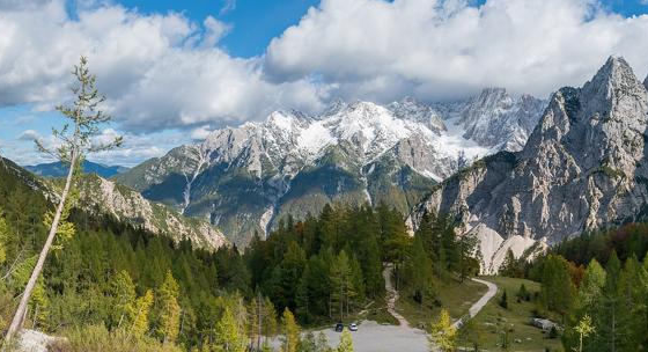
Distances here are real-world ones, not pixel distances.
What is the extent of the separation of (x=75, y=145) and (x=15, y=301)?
414 inches

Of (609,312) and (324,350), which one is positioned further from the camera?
(324,350)

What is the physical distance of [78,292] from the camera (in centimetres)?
7849

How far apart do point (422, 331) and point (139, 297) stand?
40.1 m

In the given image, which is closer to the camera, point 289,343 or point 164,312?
point 289,343

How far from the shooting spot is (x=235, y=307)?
6864 centimetres

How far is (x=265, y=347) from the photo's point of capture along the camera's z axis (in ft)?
169

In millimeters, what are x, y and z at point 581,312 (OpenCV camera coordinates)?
(22948, 12114, 47160)

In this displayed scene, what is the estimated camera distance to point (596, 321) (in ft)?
142

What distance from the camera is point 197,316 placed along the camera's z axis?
72708 mm

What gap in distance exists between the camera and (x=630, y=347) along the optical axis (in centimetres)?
4302

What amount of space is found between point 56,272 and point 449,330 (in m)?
62.6

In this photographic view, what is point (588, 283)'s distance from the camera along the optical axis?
180 feet

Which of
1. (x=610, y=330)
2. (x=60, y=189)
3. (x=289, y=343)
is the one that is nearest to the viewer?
(x=60, y=189)

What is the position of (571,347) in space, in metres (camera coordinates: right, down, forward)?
(21.63, 15.04, 46.32)

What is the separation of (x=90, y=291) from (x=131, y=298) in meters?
11.5

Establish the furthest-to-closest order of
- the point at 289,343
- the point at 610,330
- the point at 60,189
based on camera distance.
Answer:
the point at 289,343, the point at 610,330, the point at 60,189

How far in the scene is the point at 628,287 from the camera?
50.4 meters

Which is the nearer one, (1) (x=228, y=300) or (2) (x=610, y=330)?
(2) (x=610, y=330)

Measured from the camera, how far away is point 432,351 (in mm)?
53179

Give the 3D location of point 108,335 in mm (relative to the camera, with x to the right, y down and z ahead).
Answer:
(-10323, 7619, 25936)

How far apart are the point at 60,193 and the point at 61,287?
66.6m

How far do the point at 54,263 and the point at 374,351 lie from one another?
48.4 meters
